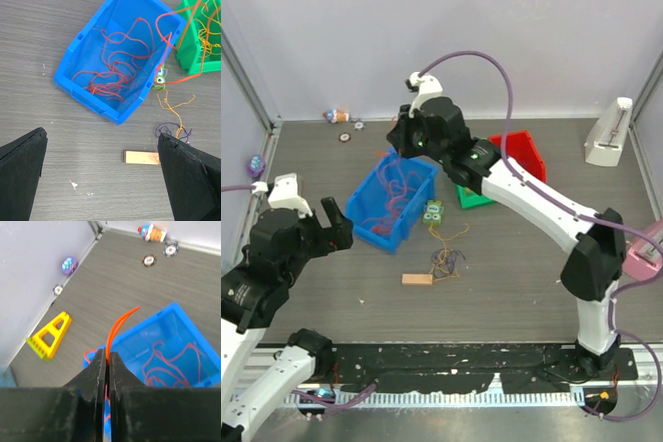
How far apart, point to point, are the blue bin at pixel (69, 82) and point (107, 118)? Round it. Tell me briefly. approx 0.10 m
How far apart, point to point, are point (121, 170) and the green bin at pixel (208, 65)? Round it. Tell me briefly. approx 0.33 m
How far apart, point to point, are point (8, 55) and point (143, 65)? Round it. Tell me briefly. approx 0.30 m
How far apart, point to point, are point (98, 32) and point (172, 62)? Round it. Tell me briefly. approx 0.20 m
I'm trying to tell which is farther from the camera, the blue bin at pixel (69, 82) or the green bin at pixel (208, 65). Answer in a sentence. The green bin is further.
